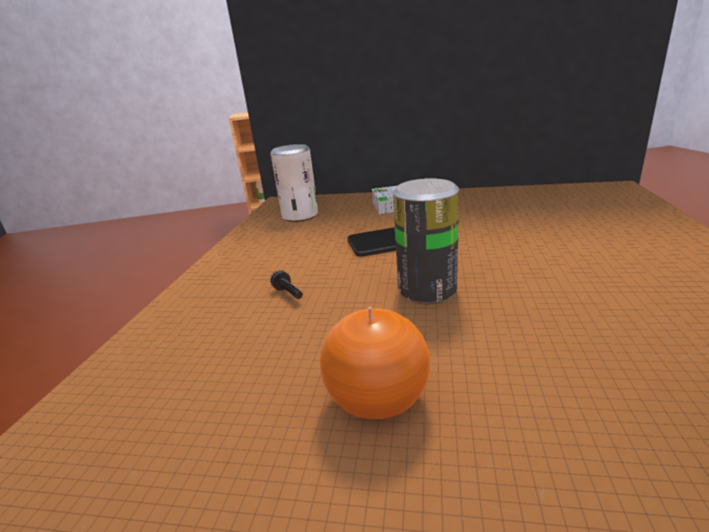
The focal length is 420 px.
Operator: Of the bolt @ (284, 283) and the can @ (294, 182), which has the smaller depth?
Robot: bolt
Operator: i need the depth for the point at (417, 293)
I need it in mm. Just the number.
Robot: 442
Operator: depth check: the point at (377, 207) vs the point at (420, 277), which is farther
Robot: point at (377, 207)
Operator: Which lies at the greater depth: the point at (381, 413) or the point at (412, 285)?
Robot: point at (412, 285)
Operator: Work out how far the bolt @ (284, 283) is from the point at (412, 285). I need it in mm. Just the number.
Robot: 153
